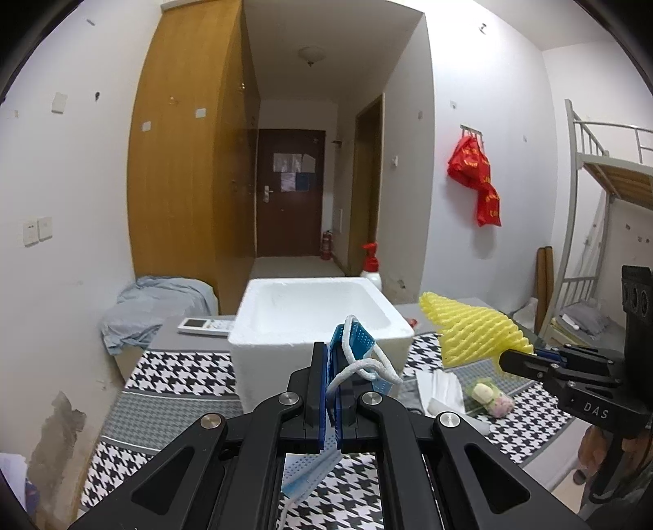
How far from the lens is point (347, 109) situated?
2815mm

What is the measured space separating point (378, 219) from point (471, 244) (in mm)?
884

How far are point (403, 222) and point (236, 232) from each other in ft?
4.533

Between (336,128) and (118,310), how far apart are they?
3734 millimetres

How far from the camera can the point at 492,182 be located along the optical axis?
4.512 ft

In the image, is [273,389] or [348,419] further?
[273,389]

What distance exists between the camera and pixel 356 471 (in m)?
0.232

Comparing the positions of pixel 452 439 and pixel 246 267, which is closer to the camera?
pixel 452 439

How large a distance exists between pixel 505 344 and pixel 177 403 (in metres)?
0.416

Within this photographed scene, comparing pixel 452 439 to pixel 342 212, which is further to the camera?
pixel 342 212

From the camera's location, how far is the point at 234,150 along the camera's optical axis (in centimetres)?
168.2

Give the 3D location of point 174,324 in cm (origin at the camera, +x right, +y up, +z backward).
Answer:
(-36.4, -9.5, -50.9)

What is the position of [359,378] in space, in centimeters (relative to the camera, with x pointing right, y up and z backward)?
(1.2, -3.6, -9.2)

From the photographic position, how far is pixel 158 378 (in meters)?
0.341

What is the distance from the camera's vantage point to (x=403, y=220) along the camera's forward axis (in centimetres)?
171.8

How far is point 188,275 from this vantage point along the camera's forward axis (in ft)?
4.391

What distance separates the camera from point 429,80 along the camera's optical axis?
110.6 cm
